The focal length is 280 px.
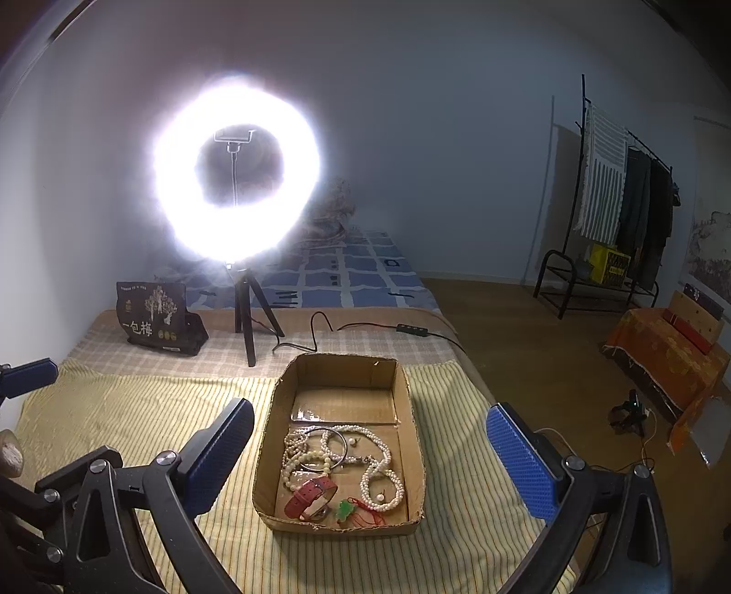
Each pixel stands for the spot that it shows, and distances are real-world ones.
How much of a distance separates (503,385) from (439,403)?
2.319 ft

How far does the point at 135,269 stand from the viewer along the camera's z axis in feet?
2.338

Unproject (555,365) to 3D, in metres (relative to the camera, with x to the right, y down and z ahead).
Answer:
(0.886, 0.225, 1.104)

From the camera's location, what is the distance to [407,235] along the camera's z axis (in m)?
1.756

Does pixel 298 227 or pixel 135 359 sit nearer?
pixel 135 359

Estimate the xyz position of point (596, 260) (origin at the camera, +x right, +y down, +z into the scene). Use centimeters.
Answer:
(165.5, -41.4, 150.9)

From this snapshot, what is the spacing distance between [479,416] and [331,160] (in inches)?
61.87

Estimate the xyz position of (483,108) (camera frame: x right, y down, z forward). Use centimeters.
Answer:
(74.6, -135.4, 132.7)

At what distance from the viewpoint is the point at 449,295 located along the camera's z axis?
66.59 inches

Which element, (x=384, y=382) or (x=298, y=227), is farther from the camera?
(x=298, y=227)

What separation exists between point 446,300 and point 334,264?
2.711 feet

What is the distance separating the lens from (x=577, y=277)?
1.473 metres

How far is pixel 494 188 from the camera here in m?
1.621

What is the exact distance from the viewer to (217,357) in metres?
0.495

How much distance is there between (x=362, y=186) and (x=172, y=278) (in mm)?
1182

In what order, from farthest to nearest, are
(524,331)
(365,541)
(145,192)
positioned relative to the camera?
(524,331), (145,192), (365,541)

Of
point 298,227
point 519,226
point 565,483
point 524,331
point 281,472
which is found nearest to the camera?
point 565,483

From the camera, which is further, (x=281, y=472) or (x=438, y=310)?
(x=438, y=310)

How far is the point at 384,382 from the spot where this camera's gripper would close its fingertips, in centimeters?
32.5

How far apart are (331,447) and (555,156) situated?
7.510ft

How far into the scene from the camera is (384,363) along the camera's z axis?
43.1 centimetres

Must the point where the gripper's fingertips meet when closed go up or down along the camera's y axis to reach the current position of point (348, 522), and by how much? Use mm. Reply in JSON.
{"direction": "down", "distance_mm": 190}

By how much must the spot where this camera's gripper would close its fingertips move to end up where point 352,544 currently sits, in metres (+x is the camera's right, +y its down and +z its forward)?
(-0.018, 0.208, 0.101)

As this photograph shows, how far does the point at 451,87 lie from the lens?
125.7cm

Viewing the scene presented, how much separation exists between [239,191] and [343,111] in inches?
53.91

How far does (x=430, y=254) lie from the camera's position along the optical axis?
1840mm

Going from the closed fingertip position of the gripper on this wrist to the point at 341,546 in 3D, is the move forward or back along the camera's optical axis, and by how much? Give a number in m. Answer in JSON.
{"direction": "forward", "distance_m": 0.099}
